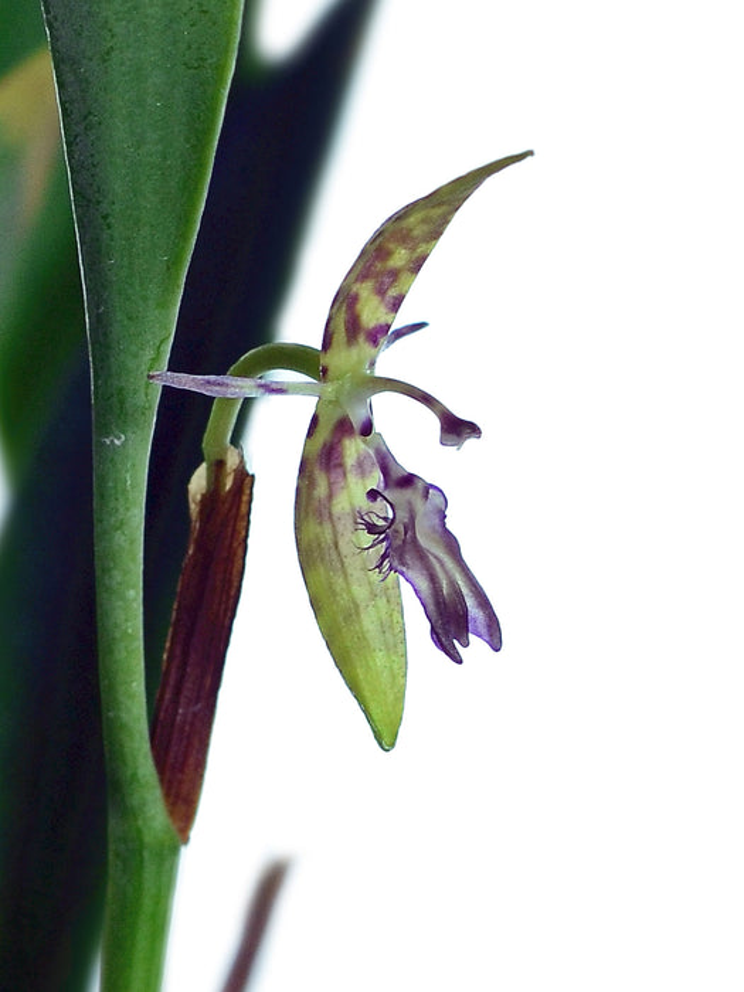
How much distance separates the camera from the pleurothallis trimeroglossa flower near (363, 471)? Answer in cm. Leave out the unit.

6.0

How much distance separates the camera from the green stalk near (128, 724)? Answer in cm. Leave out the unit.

5.7

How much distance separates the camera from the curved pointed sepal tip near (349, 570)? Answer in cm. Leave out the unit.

6.0

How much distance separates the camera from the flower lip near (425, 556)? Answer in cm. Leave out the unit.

5.8

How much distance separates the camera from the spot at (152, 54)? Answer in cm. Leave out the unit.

5.1

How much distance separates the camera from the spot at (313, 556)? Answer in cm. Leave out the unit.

5.9

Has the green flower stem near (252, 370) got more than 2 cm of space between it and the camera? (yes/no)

yes

